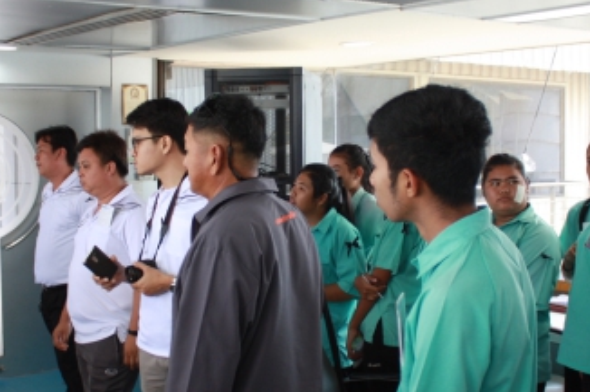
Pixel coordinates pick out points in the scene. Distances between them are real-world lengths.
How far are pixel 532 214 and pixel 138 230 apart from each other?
5.68 ft

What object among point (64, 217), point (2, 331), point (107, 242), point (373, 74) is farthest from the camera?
point (373, 74)

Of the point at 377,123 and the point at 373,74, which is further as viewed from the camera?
the point at 373,74

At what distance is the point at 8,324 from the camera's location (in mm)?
6104

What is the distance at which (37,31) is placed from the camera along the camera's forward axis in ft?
16.9

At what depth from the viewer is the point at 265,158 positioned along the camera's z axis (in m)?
6.64

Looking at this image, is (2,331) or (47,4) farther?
(2,331)

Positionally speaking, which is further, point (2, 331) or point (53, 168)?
point (2, 331)

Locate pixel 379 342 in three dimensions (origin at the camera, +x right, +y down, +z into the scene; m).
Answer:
(0.41, 0.72, 4.10)

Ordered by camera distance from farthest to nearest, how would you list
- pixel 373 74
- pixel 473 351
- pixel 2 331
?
pixel 373 74 > pixel 2 331 > pixel 473 351

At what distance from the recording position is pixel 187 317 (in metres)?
2.09

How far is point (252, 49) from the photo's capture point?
5994mm

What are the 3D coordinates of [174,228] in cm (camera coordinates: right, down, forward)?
(-45, 12, 308)

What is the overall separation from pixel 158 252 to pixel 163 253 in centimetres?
3

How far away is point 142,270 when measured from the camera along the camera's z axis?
2.92 meters

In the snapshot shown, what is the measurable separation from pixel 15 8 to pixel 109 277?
184cm

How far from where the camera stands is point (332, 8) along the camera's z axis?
4.30m

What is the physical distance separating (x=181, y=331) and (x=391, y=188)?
0.78 metres

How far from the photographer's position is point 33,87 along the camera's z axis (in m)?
6.16

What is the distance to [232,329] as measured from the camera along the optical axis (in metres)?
2.04

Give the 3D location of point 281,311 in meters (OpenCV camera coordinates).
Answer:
(-0.04, 0.30, 2.19)

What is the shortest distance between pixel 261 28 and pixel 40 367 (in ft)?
10.5

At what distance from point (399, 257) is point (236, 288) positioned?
2029mm
